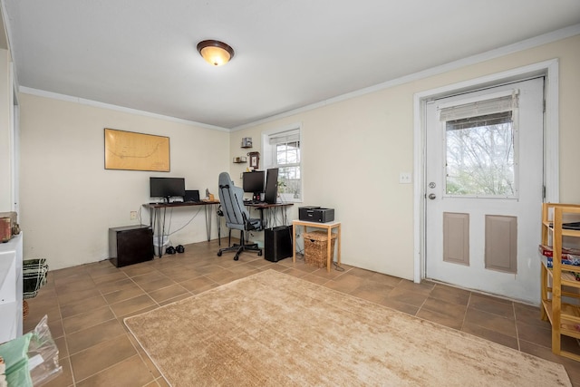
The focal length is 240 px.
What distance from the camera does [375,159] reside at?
302 cm

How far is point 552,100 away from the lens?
2.00 m

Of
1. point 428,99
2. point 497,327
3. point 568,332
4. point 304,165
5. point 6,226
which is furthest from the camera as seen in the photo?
point 304,165

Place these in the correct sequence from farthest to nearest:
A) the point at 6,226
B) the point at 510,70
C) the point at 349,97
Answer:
1. the point at 349,97
2. the point at 510,70
3. the point at 6,226

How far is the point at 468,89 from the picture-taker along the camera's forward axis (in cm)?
245

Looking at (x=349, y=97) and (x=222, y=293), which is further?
(x=349, y=97)

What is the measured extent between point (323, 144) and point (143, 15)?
2.46 metres

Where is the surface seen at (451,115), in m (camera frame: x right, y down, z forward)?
(1.74, -0.84, 2.58)

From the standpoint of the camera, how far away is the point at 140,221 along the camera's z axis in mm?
3951

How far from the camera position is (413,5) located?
1688 mm

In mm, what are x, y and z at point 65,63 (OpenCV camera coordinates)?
(-2272, -1313, 2434)

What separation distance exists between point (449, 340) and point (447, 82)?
7.89 feet

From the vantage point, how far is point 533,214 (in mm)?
2176

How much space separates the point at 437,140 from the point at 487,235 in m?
1.10

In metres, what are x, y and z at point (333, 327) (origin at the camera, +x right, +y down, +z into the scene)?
(0.33, 1.02, 1.82)

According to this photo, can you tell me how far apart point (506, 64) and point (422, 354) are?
2568 mm

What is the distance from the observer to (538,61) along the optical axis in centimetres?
206

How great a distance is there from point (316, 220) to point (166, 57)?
2466 mm

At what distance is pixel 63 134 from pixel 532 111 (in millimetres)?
5365

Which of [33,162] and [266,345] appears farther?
[33,162]

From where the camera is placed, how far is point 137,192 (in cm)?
392

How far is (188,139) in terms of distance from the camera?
4.54 meters

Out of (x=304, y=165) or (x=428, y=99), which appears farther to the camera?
(x=304, y=165)
